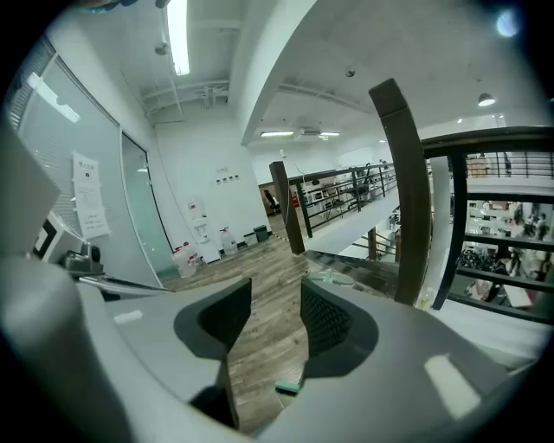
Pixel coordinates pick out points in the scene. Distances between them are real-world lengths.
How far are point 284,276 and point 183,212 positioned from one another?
2.162 meters

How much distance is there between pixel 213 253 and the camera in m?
2.263

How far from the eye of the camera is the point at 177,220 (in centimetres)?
213.3

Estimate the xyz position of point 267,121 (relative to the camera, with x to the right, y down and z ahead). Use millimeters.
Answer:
(-335, -3323, 3955)

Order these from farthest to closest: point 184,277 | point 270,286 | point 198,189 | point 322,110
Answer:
1. point 322,110
2. point 198,189
3. point 184,277
4. point 270,286

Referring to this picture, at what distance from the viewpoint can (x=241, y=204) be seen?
266.2cm

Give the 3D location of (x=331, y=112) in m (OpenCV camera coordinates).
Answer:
(2.075, -3.920, 3.936)

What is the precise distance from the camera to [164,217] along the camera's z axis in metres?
1.958

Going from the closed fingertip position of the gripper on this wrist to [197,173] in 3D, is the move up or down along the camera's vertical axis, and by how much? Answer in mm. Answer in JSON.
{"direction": "up", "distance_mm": 910}

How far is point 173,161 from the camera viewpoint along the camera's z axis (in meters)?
2.058

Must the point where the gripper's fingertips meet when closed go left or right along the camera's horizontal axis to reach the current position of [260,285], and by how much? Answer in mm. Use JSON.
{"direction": "left", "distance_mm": 163}

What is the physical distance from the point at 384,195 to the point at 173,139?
5.157m

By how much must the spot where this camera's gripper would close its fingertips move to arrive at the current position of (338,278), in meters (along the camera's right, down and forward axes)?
(0.142, 0.082, 0.152)

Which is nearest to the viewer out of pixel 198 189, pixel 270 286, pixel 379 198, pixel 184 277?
pixel 270 286

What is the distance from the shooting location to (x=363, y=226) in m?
2.289

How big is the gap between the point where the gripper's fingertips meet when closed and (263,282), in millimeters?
1428

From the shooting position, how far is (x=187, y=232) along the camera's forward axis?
223.1 cm

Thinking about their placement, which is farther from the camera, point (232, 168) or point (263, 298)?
point (232, 168)

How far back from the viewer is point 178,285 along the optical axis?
161.3cm

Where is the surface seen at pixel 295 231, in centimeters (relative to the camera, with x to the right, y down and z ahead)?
(25.1, 19.0, 171.7)

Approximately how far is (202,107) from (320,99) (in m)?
3.253

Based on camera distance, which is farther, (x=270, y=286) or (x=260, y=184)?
(x=260, y=184)

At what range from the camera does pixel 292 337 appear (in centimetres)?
67.4

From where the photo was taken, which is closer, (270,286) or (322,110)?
(270,286)

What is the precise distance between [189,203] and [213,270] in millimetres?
1309

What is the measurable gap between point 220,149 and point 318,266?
2.754 metres

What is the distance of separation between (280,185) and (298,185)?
0.309 meters
